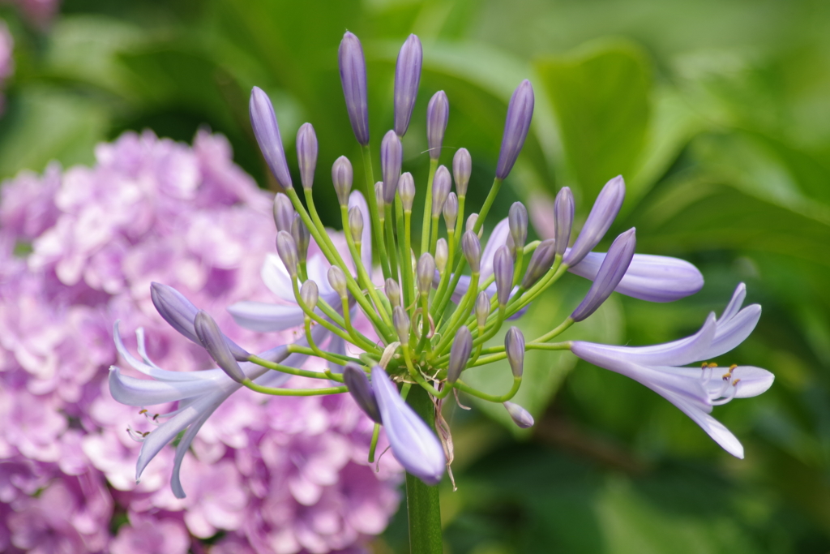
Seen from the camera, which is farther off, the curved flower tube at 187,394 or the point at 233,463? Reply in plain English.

Farther: the point at 233,463

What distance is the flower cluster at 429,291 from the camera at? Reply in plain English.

9.8 inches or so.

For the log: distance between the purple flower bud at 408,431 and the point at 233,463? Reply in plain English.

About 4.6 inches apart.

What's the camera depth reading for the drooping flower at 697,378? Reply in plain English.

I'd estimate 9.8 inches.

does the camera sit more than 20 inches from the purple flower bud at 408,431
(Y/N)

N

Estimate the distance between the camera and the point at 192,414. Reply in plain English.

10.0 inches, roughly.

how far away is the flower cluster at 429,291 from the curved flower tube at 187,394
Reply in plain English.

Just about 2.2 inches.

